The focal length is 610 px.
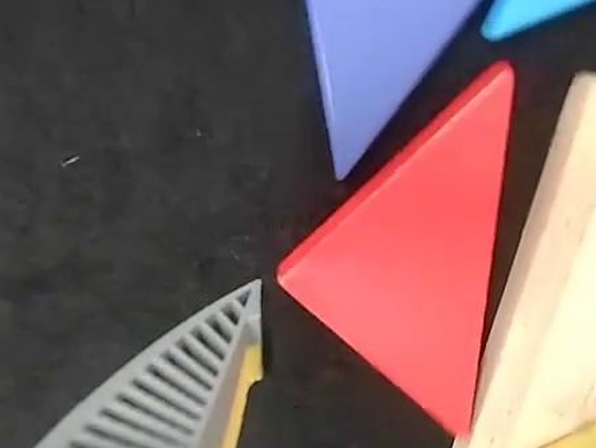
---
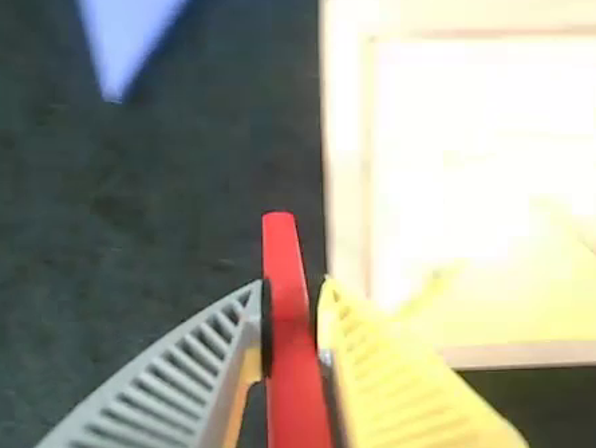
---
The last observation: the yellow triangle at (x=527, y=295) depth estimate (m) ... 0.199
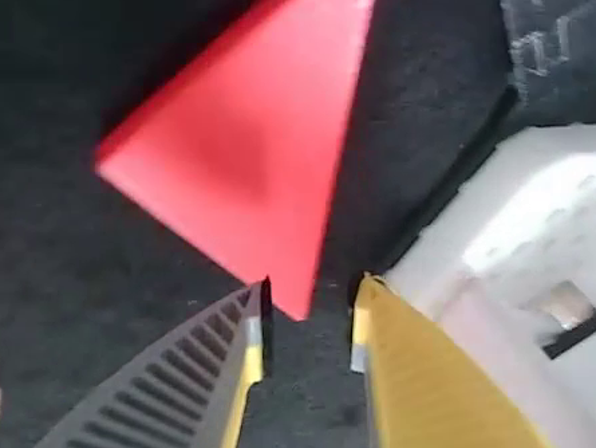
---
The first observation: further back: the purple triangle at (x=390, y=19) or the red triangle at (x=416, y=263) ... red triangle
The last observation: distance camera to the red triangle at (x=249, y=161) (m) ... 0.128
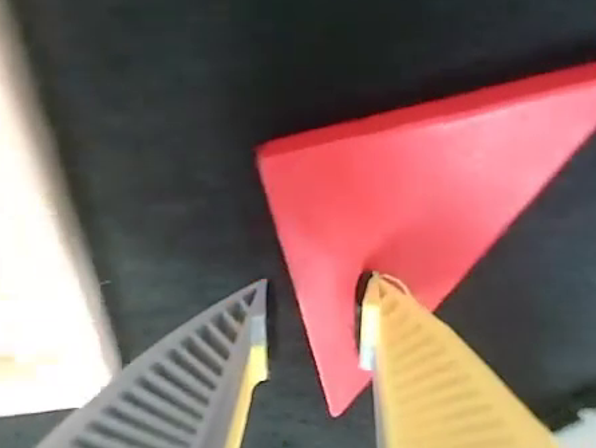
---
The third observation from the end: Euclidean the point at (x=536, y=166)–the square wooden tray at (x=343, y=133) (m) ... 0.060
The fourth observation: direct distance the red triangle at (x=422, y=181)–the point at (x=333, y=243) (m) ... 0.021
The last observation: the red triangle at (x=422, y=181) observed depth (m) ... 0.114
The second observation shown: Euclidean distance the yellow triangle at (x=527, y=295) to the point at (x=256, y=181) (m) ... 0.096
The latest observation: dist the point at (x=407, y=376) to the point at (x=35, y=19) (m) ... 0.084
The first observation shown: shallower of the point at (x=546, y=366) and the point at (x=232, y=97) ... point at (x=232, y=97)
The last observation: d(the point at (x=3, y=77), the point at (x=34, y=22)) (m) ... 0.010
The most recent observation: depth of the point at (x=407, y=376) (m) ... 0.102
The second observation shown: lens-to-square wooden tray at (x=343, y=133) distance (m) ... 0.175
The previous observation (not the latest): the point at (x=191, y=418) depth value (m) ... 0.091
